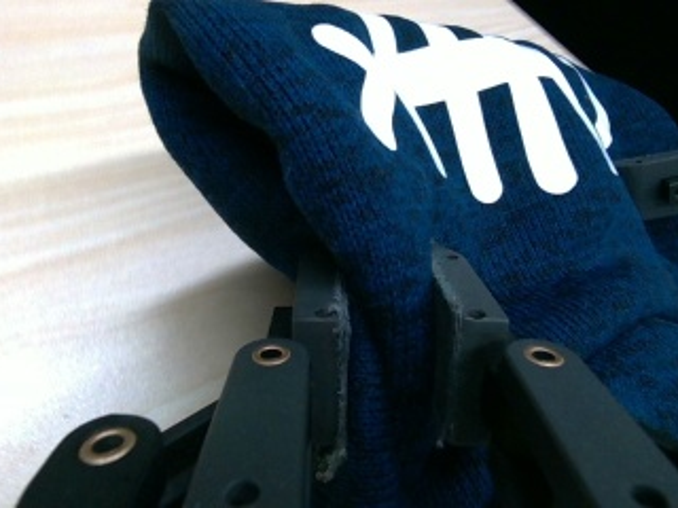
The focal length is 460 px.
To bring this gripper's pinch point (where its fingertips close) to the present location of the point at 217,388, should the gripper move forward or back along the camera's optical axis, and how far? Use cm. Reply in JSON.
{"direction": "forward", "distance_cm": 3.0}

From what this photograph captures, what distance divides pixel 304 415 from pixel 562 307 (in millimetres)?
94

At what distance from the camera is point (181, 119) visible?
97 millimetres

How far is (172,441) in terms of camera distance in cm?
6.7

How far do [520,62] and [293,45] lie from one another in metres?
0.096

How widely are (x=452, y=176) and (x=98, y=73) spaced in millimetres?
164

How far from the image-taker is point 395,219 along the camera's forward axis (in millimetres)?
86

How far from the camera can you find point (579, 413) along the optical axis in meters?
0.058

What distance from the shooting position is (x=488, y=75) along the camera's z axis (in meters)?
0.143

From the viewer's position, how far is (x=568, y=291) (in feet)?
0.427

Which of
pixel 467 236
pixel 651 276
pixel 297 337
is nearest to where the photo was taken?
pixel 297 337

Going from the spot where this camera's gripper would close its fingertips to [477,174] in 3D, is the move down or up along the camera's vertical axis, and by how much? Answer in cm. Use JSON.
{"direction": "up", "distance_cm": 3.0}

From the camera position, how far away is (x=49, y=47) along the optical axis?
0.198 m

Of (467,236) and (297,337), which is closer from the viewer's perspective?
(297,337)

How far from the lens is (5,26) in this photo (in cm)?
19.7

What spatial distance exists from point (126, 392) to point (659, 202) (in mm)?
197

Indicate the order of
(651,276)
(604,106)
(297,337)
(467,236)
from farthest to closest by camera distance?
(604,106), (651,276), (467,236), (297,337)

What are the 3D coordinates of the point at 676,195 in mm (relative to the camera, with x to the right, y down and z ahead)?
(125, -22, 169)

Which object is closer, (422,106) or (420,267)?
(420,267)

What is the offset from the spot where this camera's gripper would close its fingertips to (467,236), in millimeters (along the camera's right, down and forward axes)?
(24, -12, 8)

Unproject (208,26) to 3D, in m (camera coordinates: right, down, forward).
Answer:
(-0.023, -0.041, 0.082)

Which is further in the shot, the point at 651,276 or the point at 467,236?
the point at 651,276

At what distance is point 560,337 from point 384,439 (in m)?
0.060

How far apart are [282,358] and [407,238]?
1.33 inches

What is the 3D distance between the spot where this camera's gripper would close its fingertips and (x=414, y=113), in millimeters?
50

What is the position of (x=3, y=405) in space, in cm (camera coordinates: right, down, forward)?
(-9.1, 4.1, 12.3)

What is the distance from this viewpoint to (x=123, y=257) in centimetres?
15.7
